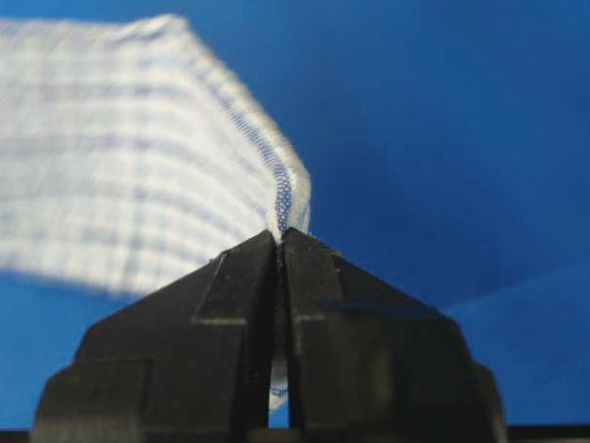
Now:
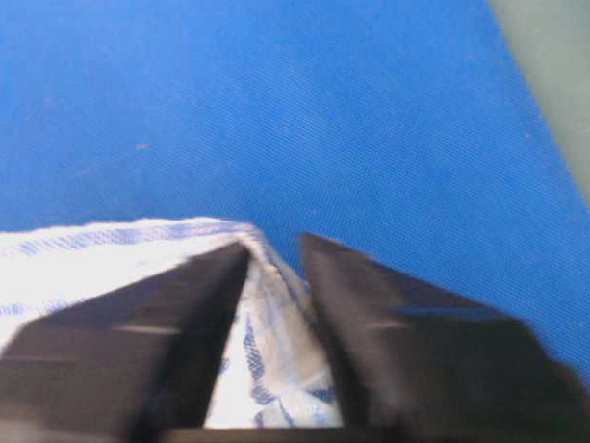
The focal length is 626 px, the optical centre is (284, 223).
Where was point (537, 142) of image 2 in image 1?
out of view
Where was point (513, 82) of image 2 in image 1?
out of view
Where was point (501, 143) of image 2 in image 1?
out of view
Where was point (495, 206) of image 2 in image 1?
out of view
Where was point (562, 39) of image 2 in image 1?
out of view
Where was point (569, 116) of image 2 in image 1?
out of view
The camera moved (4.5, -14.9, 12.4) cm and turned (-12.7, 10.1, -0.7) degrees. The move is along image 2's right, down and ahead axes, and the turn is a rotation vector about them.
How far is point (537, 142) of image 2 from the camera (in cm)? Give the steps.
In image 1: out of view, so can't triangulate
Depth ≈ 26.7 cm
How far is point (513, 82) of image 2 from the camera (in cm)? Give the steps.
In image 1: out of view, so can't triangulate
Depth ≈ 27.6 cm
